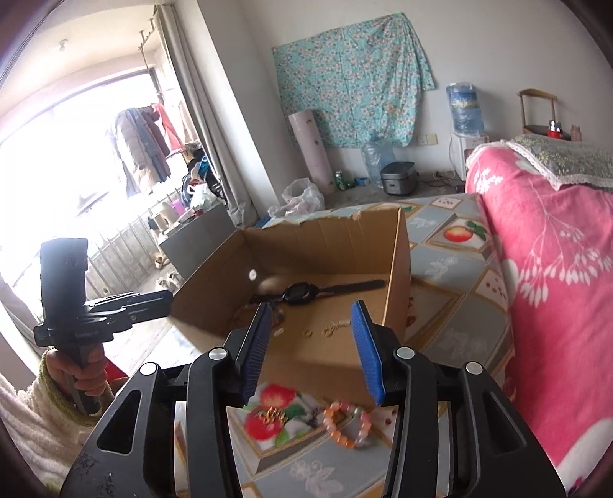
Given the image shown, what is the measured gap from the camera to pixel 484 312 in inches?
9.18

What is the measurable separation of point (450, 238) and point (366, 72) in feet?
5.721

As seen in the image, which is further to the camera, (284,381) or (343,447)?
(284,381)

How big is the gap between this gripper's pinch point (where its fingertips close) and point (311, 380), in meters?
0.120

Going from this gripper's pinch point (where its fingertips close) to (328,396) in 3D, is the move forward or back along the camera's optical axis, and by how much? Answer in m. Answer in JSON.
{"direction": "forward", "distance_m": 0.096}

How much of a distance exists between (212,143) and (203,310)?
1.730 metres

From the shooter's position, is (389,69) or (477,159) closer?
(477,159)

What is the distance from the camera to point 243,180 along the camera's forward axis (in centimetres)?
189.8

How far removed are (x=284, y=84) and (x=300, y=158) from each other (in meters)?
0.747

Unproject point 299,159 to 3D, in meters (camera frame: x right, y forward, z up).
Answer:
(-0.138, 2.090, 0.877)

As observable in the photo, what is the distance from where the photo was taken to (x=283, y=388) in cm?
25.9

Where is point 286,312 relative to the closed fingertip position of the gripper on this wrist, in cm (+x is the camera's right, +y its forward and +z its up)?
(-4.6, 24.7, -6.2)

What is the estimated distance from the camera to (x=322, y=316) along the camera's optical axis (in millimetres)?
344

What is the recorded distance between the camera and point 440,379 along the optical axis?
0.061 m

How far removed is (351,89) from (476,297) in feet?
6.237

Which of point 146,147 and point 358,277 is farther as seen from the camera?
point 146,147

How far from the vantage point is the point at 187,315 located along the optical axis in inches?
12.36

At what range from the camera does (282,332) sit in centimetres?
34.2

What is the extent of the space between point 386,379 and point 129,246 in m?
2.668

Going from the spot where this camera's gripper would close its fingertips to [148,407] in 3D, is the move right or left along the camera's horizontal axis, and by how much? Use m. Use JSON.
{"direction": "left", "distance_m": 0.047}

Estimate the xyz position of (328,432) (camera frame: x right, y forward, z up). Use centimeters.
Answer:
(1.6, 19.7, -19.1)

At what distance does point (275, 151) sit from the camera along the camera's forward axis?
6.004 feet

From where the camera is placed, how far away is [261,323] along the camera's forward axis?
96mm

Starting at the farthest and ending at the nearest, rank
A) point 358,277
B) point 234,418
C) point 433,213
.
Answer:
point 433,213 > point 358,277 > point 234,418

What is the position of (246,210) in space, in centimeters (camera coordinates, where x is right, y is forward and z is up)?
(-58.7, 197.7, 36.7)

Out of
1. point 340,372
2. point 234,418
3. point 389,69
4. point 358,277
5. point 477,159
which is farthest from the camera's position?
point 389,69

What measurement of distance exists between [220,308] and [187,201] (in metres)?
1.624
